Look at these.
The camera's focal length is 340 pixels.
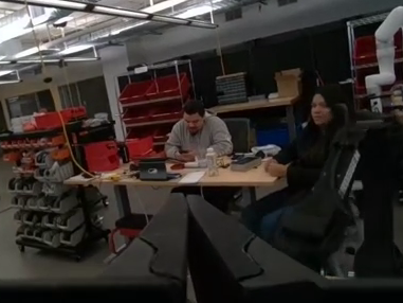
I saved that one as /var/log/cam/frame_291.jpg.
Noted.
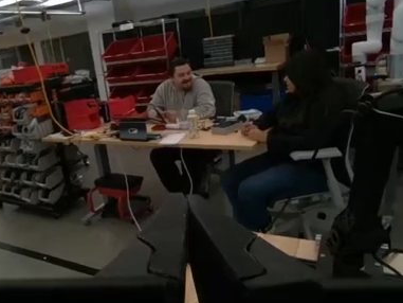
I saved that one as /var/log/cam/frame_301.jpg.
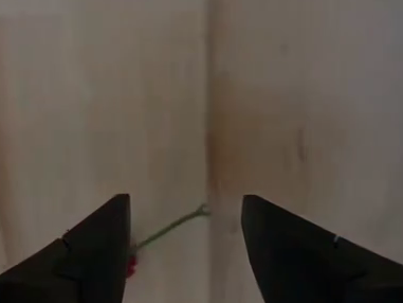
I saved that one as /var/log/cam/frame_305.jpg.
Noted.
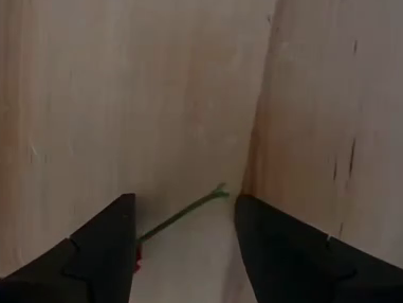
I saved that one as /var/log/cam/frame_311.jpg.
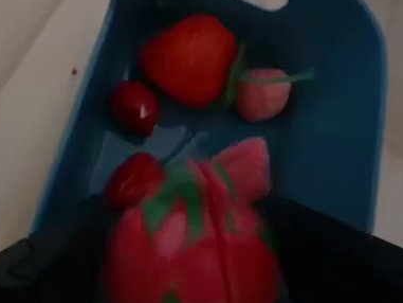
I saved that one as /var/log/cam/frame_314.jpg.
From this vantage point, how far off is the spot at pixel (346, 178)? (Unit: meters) 0.13 m.
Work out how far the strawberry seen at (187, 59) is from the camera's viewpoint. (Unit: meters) 0.14 m.
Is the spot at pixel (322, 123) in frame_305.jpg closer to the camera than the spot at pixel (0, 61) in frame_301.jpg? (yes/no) Yes.
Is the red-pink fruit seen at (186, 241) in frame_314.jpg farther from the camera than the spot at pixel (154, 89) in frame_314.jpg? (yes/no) No.
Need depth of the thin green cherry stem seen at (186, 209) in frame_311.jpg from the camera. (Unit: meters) 0.11 m.
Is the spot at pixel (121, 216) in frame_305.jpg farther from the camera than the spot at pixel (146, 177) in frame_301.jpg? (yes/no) No.
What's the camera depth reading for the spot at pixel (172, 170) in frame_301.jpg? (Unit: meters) 3.06 m.
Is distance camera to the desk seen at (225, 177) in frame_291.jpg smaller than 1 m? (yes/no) No.
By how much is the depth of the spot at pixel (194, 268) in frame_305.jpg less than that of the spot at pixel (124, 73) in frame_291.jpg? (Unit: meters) 5.62 m.
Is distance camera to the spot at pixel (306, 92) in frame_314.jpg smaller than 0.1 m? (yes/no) No.
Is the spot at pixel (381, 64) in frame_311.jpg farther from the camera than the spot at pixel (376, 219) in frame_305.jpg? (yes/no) No.
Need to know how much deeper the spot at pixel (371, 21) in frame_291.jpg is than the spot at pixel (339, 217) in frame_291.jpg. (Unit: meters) 3.90 m.
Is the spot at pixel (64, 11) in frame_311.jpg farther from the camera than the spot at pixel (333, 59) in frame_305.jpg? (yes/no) No.
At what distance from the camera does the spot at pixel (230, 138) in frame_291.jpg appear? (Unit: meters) 3.13 m.
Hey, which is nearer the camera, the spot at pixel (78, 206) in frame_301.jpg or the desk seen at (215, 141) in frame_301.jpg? The desk seen at (215, 141) in frame_301.jpg.
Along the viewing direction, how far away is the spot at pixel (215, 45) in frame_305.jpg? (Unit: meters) 0.11 m.
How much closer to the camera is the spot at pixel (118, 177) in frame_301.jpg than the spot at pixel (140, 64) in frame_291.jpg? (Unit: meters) 2.73 m.
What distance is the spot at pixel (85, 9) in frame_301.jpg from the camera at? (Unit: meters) 5.62 m.
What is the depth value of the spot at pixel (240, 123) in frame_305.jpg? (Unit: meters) 0.12 m.
